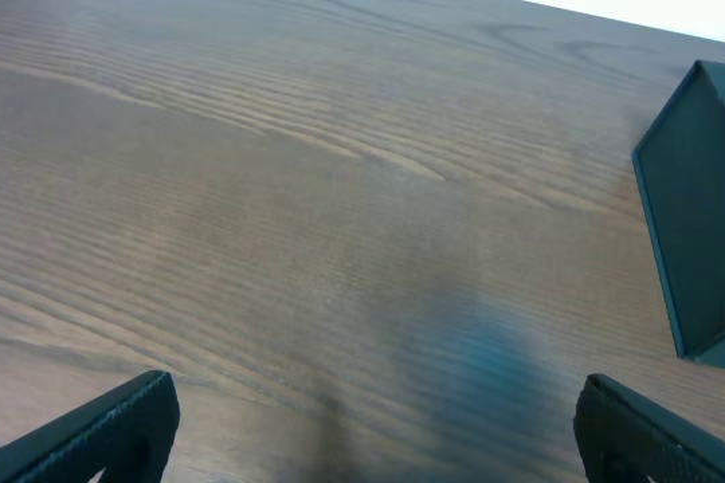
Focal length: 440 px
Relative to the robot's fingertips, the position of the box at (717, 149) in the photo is higher.
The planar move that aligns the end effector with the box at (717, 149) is 19.9 cm right and 1.0 cm up.
